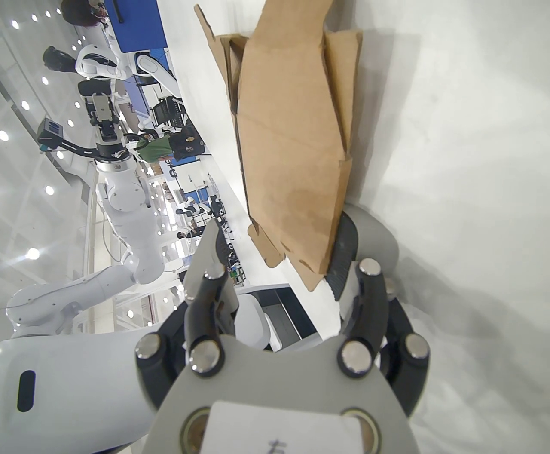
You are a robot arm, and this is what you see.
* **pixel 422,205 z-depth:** 3in
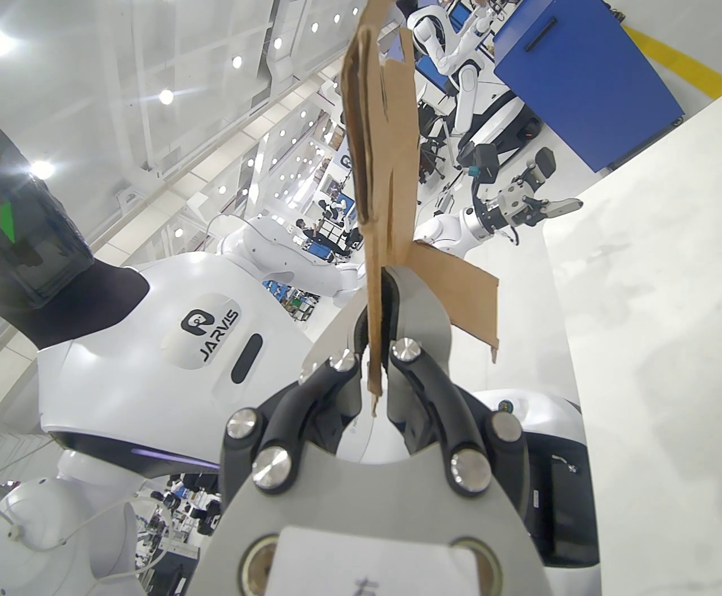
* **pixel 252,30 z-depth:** 175in
